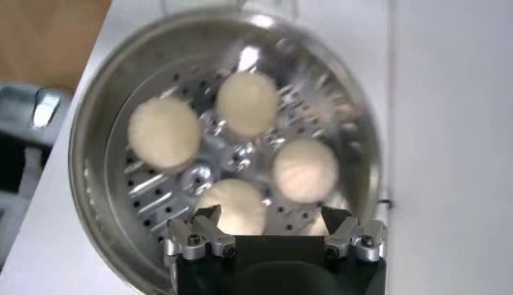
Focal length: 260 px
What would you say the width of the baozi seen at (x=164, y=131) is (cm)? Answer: Around 7.5 cm across.
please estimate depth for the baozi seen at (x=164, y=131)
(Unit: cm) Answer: Somewhere near 27.3 cm.
